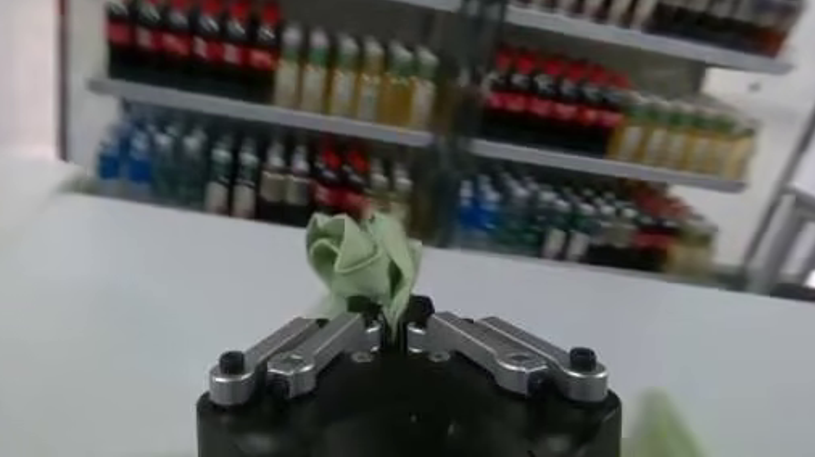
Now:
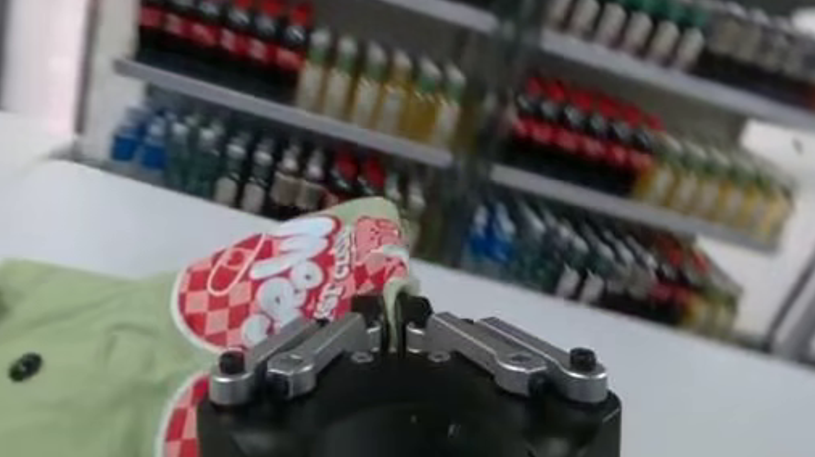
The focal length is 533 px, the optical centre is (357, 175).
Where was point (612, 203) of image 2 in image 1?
[588, 162]
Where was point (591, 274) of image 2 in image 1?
[575, 232]
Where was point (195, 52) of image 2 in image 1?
[169, 63]
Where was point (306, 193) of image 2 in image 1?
[296, 188]
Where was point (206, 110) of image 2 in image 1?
[186, 118]
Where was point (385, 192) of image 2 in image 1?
[371, 177]
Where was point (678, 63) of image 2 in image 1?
[637, 22]
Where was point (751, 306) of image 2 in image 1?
[725, 242]
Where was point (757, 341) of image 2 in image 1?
[734, 273]
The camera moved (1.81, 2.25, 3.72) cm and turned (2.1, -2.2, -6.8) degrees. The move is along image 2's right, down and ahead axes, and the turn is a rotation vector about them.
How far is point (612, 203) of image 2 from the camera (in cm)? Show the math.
Same point in image 1: (588, 162)
Lens distortion: small
Without the rotation = (588, 162) rotated by (-2.1, 2.2, 6.8) degrees = (612, 211)
Shift in y = 211 − 203 = 8 px, too small to triangulate
Depth ≈ 143.7 cm
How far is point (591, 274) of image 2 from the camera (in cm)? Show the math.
Same point in image 1: (575, 232)
Lens distortion: small
Without the rotation = (575, 232) rotated by (-2.1, 2.2, 6.8) degrees = (591, 280)
Shift in y = 280 − 274 = 6 px, too small to triangulate
Depth ≈ 151.6 cm
